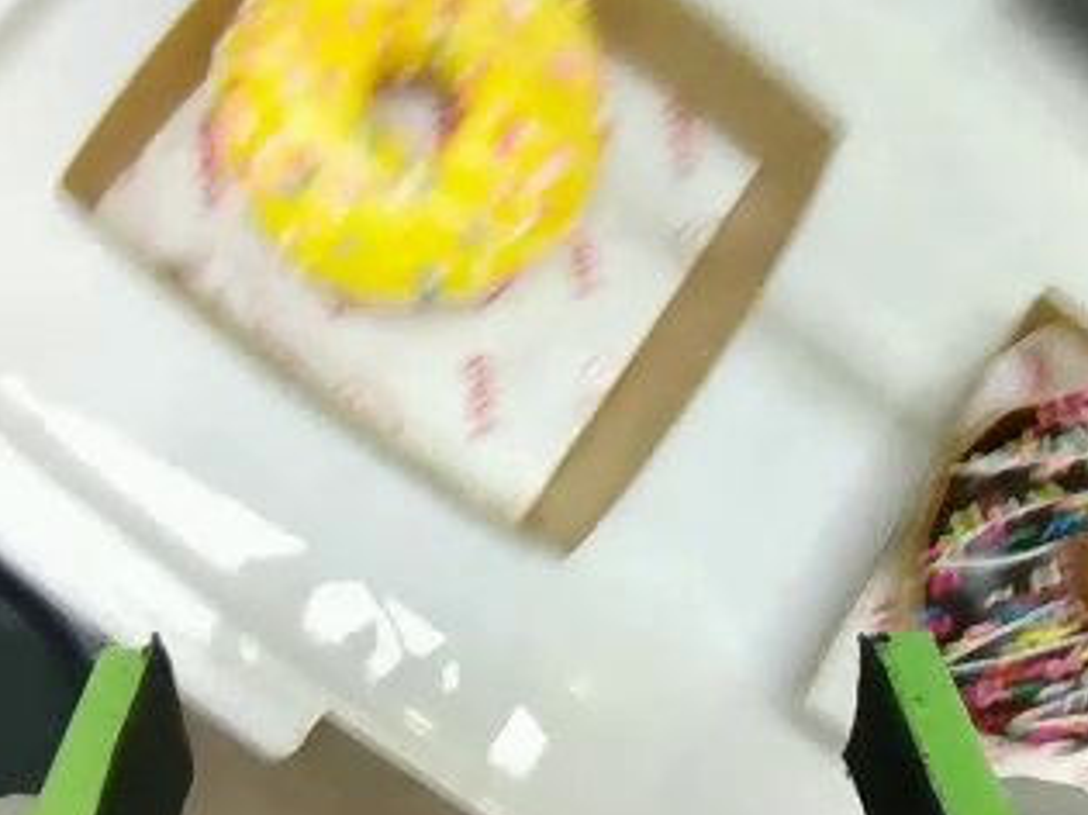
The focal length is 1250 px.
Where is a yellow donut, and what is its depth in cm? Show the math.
Position in the image: (447, 5)
Endpoints: (212, 112), (602, 112)
Apparent size = 602 - 212 = 390 px
Actual size ≈ 9.1 cm
Distance from the camera = focal length × actual size / apparent size = 1250 × 9.1 / 390 = 29.2 cm
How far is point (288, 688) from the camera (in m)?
0.26
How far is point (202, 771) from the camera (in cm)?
27.4
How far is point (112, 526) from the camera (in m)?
0.28
